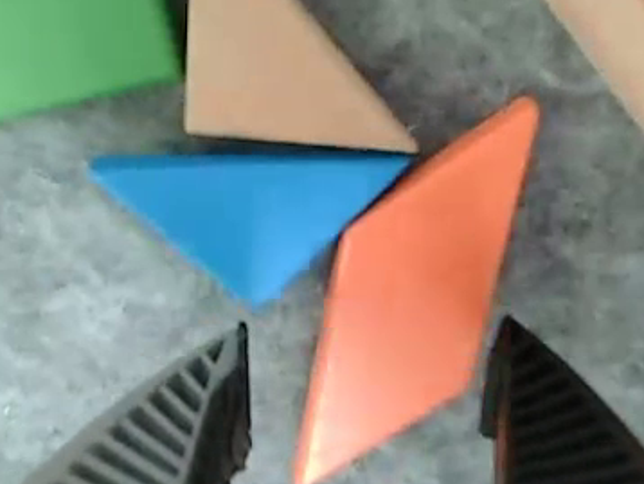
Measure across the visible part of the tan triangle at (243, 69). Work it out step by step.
Actual size ≈ 2.3 cm
Opposite edges: (184, 119), (310, 15)
Size in pixels = √((310 − 184)² + (119 − 15)²) = 163 px
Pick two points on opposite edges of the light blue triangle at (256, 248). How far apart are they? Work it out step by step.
Actual size ≈ 2.4 cm
Opposite edges: (253, 152), (259, 305)
Size in pixels = √((259 − 253)² + (305 − 152)²) = 153 px
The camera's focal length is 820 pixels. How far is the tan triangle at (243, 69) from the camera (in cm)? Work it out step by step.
Depth = focal length × actual size ÷ size in pixels = 820 × 2.3 ÷ 163 = 11.6 cm
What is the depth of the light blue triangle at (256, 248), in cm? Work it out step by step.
Depth = focal length × actual size ÷ size in pixels = 820 × 2.4 ÷ 153 = 12.9 cm
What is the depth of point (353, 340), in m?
0.13
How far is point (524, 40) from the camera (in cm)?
12.3
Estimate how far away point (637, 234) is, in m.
0.13
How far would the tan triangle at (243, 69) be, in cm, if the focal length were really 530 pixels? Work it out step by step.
Depth = focal length × actual size ÷ size in pixels = 530 × 2.3 ÷ 163 = 7.5 cm
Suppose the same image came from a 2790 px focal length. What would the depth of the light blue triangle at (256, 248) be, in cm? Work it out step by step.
Depth = focal length × actual size ÷ size in pixels = 2790 × 2.4 ÷ 153 = 43.8 cm
